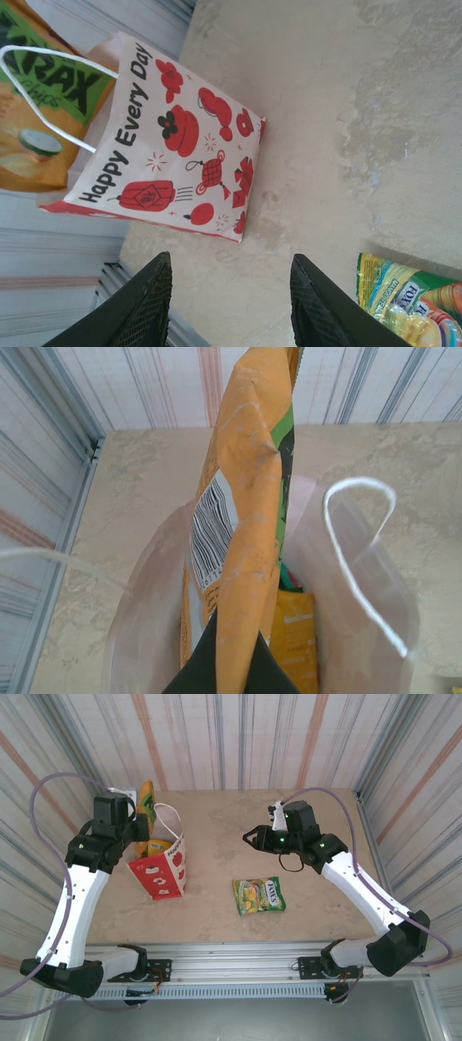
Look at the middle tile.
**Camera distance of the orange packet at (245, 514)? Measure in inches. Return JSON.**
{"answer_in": 3.6}

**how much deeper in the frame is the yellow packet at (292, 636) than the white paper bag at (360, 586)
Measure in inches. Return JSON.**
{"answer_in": 2.5}

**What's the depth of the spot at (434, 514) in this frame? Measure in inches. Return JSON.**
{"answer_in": 19.0}

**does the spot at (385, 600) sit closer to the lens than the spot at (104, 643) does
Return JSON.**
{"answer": true}

